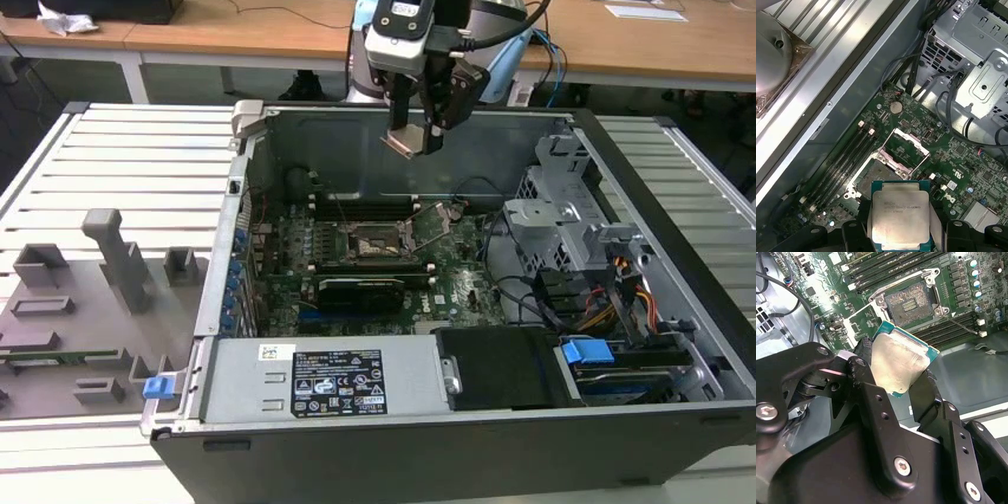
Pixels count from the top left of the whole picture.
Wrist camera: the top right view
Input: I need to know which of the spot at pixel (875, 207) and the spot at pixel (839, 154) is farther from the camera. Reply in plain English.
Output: The spot at pixel (839, 154) is the more distant one.
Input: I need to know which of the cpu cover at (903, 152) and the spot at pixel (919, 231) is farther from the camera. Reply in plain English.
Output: The cpu cover at (903, 152) is the more distant one.
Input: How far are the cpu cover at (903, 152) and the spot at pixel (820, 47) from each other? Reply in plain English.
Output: I get 23.5 cm.
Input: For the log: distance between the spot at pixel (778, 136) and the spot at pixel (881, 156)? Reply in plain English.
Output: About 18.2 cm, straight-line.
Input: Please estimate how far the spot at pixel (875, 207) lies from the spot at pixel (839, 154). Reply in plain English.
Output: ~19.3 cm
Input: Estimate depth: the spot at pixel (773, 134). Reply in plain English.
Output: Maybe 36.2 cm.
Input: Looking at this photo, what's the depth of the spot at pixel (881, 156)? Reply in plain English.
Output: I'd say 32.7 cm.
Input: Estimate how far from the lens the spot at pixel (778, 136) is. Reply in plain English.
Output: It's roughly 36.2 cm from the lens.
